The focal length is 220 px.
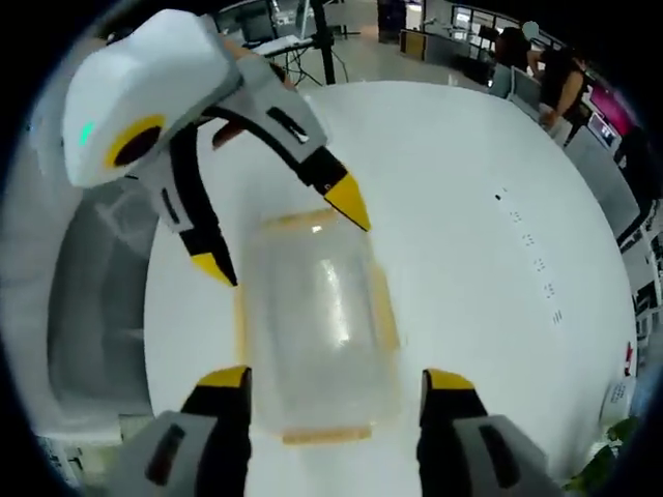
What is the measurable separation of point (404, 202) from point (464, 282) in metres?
0.127

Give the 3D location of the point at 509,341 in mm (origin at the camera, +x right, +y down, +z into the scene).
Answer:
(208, 91, 183)

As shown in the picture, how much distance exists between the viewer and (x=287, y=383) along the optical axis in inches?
7.65

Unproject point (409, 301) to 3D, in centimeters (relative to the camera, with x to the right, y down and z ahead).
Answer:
(8.0, 3.9, 21.7)

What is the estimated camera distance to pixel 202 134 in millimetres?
427

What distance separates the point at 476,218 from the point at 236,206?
0.342m

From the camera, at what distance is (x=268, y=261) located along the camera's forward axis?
0.250m

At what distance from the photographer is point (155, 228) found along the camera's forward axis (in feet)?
0.996

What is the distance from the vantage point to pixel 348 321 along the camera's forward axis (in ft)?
0.705

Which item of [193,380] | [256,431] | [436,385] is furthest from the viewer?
[193,380]

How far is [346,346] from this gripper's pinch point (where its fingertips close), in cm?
8.2

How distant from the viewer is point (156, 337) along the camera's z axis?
22.1 cm

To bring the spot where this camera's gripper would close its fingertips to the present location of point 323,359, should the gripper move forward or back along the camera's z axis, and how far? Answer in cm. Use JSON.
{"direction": "forward", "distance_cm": 7.4}

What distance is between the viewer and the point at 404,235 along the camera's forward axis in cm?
24.7

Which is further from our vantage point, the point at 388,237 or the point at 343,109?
the point at 343,109

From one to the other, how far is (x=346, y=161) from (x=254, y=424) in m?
0.369

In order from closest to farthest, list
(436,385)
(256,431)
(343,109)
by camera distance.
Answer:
(436,385) → (256,431) → (343,109)

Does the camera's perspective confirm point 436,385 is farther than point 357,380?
No

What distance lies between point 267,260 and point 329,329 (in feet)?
0.358

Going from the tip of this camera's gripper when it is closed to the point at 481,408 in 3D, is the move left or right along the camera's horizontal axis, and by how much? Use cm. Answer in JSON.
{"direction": "right", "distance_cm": 4.6}

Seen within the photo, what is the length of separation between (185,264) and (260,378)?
19.1 cm

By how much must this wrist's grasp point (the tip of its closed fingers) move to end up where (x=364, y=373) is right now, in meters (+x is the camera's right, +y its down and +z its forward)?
(0.019, 0.051, 0.066)

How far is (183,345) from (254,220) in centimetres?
19.3

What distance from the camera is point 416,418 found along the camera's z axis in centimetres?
16.8

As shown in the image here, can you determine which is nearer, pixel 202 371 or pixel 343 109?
pixel 202 371

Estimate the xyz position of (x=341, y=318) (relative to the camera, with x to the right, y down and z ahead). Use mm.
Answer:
(8, 55, 217)

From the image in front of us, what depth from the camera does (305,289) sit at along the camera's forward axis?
0.762ft
